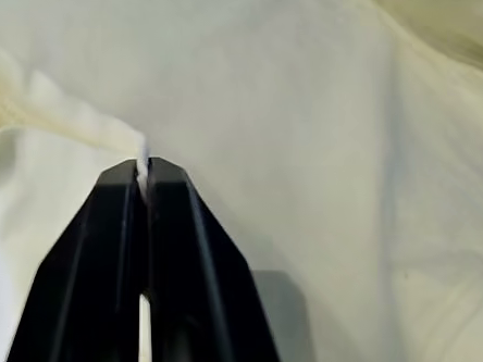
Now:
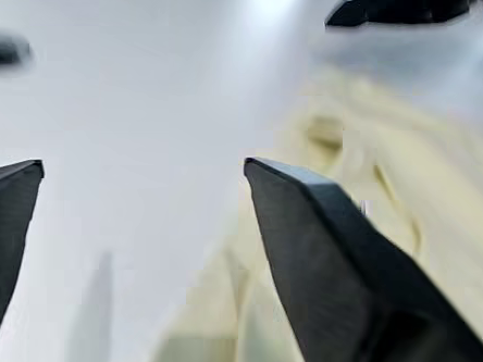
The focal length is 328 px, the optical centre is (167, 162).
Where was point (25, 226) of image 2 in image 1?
on the gripper
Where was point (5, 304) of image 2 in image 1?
on the gripper
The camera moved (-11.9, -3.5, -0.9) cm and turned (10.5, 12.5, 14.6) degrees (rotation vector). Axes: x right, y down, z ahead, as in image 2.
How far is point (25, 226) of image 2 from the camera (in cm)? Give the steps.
In image 1: it moves with the camera, so can't triangulate
Estimated depth ≈ 9.2 cm
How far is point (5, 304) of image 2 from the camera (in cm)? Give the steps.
In image 1: it moves with the camera, so can't triangulate
Estimated depth ≈ 8.0 cm
